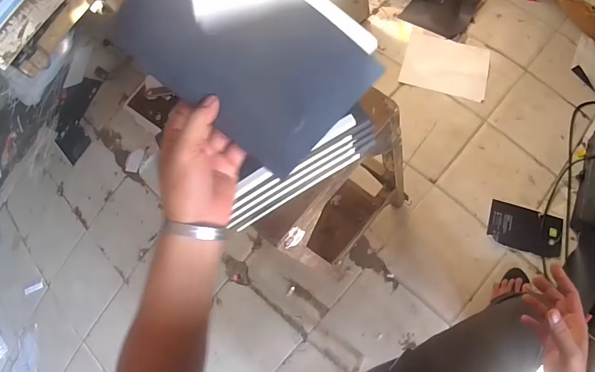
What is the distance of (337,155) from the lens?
21.20 inches

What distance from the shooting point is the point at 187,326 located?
338 millimetres

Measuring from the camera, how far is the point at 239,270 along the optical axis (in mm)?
1150

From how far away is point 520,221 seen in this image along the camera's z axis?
1017 mm

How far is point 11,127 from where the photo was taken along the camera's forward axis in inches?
56.52

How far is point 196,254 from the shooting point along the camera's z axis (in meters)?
0.352

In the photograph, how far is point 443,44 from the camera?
3.950ft

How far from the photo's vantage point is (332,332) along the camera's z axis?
3.345 feet

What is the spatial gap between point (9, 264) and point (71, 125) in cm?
60.0

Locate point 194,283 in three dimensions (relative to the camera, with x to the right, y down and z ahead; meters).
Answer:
(-0.095, 0.086, 0.349)

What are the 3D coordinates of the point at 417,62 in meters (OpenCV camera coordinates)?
(0.373, -0.408, 1.207)

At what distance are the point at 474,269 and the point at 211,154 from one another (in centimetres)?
87.0

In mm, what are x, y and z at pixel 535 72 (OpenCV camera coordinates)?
(764, -411, 1119)

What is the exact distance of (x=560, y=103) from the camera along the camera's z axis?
106.8cm

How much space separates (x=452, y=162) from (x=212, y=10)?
3.062 ft

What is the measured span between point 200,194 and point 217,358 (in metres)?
0.919
